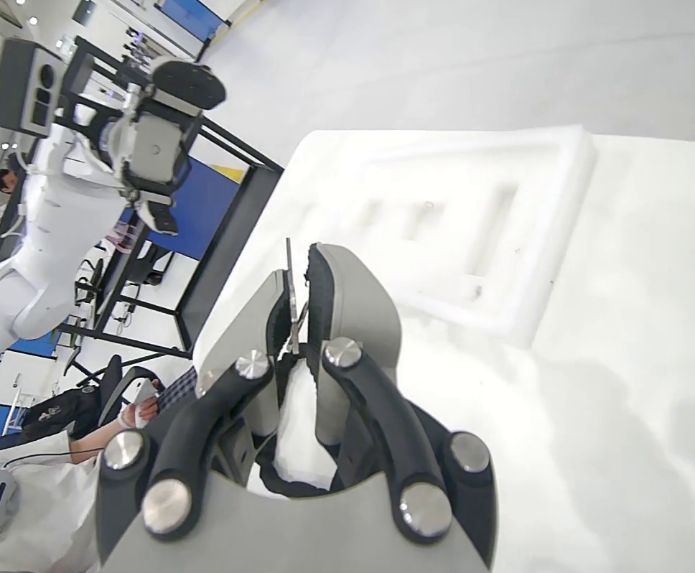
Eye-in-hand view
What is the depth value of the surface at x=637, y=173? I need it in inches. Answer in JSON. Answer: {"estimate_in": 11.8}
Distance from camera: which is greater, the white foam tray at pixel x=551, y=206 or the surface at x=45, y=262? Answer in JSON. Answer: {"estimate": "surface at x=45, y=262"}
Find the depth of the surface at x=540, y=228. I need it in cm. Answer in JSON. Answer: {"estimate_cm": 31.5}
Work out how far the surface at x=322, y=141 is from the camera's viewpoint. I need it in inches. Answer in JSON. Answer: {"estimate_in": 27.0}
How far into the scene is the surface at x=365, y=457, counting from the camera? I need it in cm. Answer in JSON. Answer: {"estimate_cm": 7.7}
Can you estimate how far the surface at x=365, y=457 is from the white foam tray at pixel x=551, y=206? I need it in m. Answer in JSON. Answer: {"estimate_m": 0.316}
